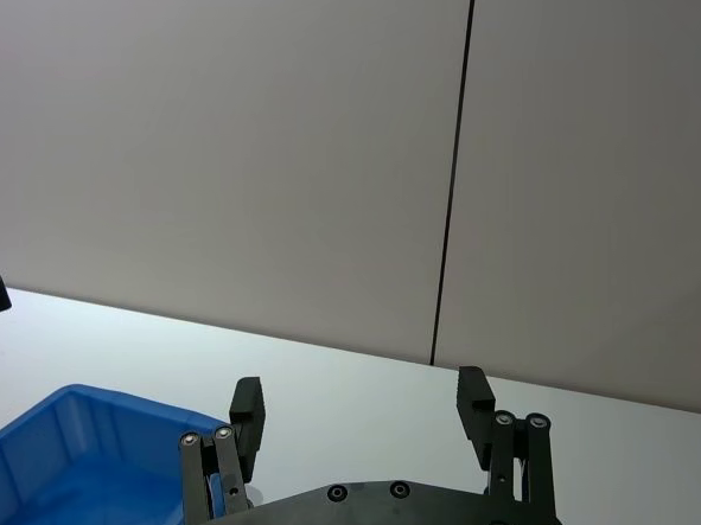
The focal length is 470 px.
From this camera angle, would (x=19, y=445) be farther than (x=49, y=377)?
No

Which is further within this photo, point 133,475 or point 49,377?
point 49,377

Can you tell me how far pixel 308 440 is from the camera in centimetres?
45.0

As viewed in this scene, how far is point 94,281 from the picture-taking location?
672mm

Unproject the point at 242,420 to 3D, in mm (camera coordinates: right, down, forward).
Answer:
(-35, 51, 149)

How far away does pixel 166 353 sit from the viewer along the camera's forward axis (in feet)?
1.869

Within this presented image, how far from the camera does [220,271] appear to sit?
24.00 inches

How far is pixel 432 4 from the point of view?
17.11 inches

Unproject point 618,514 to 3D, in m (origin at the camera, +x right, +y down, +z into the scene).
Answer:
(0.220, 0.208, 0.380)

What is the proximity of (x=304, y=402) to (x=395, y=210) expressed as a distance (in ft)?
0.757

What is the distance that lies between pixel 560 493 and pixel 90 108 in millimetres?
654

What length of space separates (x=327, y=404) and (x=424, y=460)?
11.8 cm

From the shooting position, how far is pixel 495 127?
17.92 inches

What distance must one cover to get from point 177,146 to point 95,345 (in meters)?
0.270

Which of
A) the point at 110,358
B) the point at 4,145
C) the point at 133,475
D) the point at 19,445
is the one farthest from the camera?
the point at 4,145

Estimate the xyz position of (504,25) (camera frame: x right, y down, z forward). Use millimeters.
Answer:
(139, -214, 422)

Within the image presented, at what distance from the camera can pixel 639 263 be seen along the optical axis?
458 millimetres

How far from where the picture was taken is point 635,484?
40.8cm

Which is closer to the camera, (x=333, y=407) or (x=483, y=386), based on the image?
(x=483, y=386)

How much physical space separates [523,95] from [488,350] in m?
0.282

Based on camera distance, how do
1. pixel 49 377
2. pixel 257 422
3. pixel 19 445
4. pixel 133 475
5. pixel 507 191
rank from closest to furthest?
1. pixel 257 422
2. pixel 19 445
3. pixel 133 475
4. pixel 507 191
5. pixel 49 377

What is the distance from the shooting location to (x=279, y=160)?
20.97 inches

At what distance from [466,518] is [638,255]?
44.8 centimetres
